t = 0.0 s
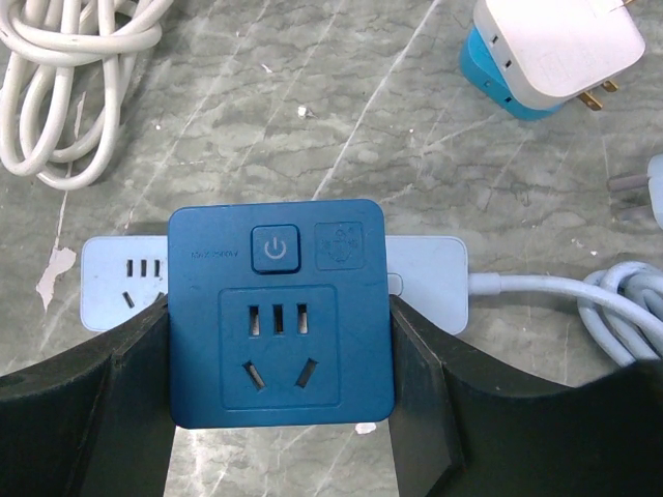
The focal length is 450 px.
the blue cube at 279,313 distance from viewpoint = 11.6 cm.
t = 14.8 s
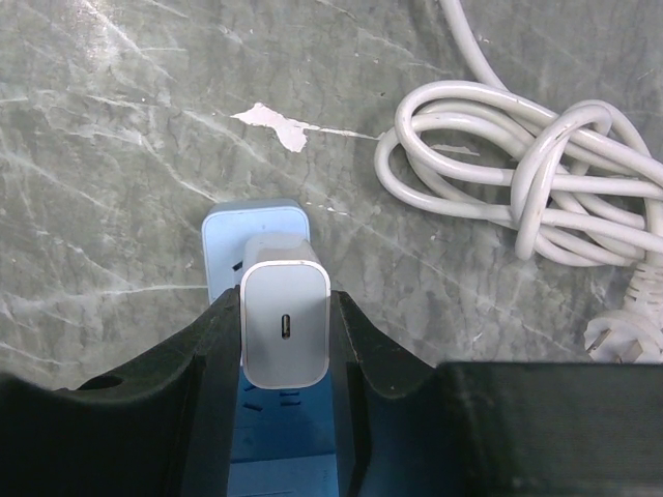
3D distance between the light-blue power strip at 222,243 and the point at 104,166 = 6.5 cm.
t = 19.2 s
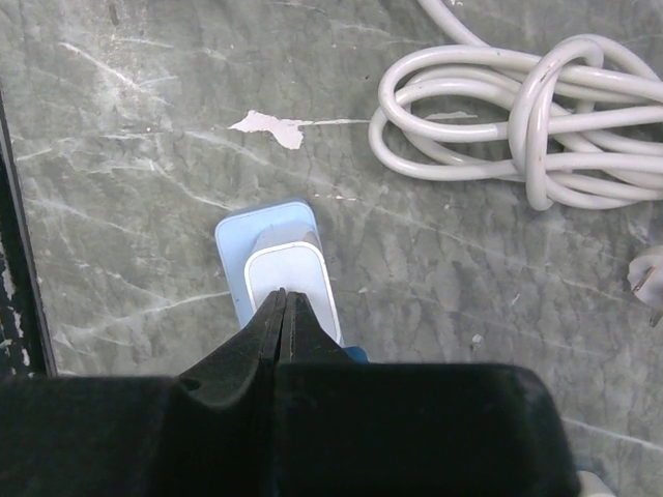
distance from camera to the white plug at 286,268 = 15.4 cm.
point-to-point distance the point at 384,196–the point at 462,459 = 19.6 cm.
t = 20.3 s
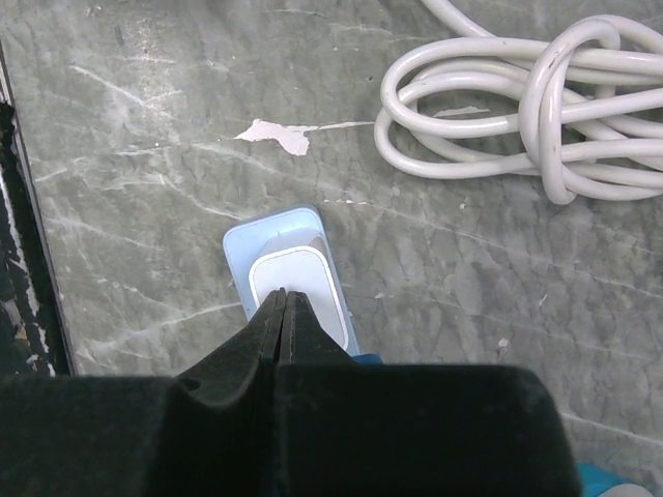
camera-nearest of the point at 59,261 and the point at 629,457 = The point at 59,261.
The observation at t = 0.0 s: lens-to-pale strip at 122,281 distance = 19.8 cm.
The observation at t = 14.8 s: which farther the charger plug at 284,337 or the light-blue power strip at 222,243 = The light-blue power strip.
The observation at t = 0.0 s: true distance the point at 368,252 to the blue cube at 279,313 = 2.8 cm.
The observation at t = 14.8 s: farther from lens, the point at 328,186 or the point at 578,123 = The point at 328,186.
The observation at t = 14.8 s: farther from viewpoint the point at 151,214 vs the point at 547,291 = The point at 547,291.
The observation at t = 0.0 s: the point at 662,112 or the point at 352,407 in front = The point at 352,407.
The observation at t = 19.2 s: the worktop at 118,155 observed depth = 20.4 cm.
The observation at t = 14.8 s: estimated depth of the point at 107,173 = 19.0 cm.
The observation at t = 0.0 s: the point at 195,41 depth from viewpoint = 23.1 cm.
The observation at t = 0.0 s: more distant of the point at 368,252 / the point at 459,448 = The point at 368,252.
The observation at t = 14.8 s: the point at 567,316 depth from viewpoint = 25.3 cm.
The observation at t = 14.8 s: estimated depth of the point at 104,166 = 18.9 cm.
